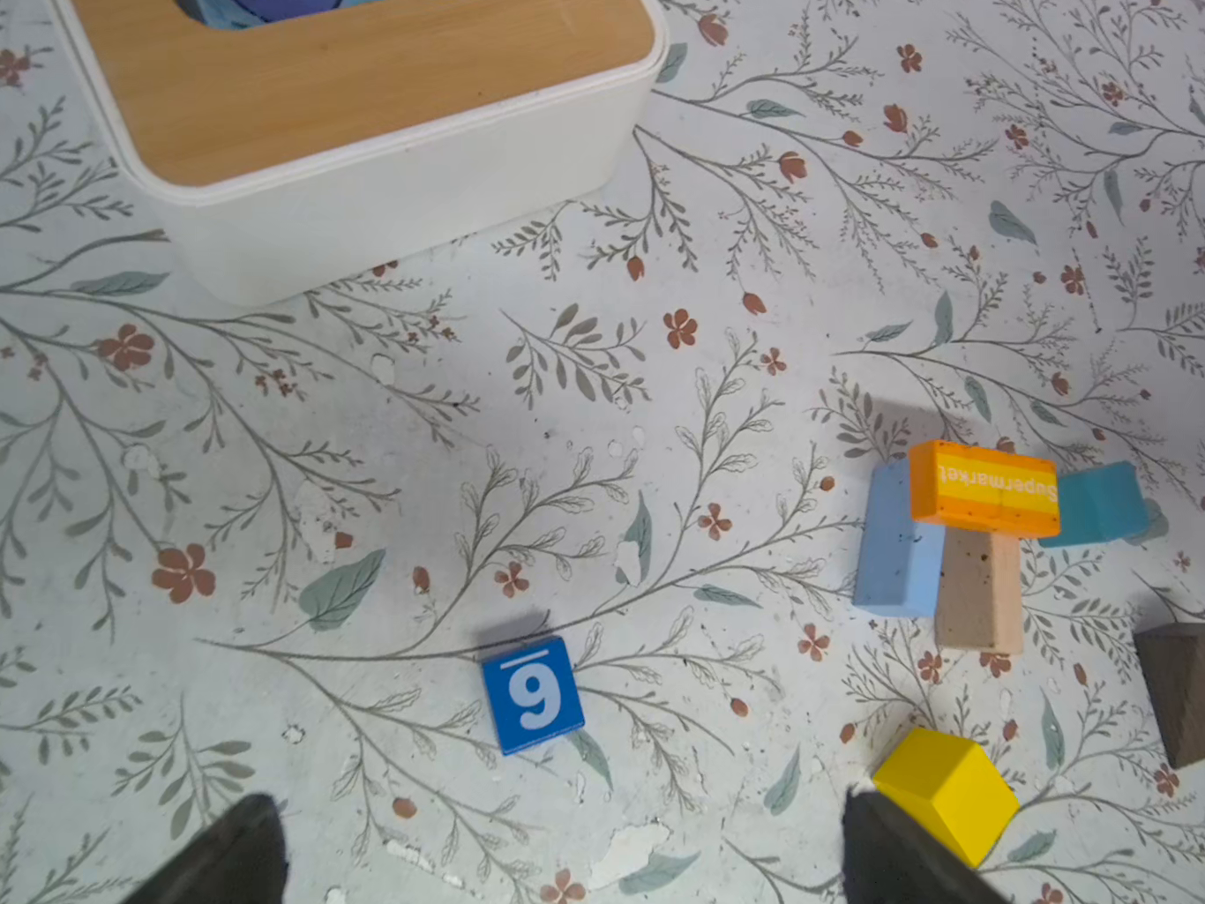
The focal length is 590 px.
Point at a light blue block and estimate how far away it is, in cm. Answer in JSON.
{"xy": [898, 577], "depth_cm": 23.5}
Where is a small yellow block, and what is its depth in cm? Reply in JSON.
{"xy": [939, 775], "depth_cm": 22.1}
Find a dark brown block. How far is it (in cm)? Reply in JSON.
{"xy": [1186, 654], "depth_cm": 26.8}
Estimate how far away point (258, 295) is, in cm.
21.1
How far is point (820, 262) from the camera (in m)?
0.283
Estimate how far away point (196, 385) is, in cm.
20.9
